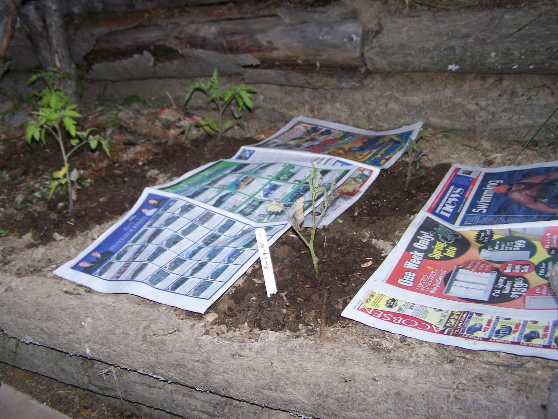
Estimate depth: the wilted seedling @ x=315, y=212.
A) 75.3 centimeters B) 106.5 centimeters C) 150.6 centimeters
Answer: B
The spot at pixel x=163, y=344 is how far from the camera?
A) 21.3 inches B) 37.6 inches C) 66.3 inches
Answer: B
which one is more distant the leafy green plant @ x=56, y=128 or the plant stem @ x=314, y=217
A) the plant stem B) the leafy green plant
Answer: B
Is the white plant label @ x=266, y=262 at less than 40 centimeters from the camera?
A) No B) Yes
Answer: A
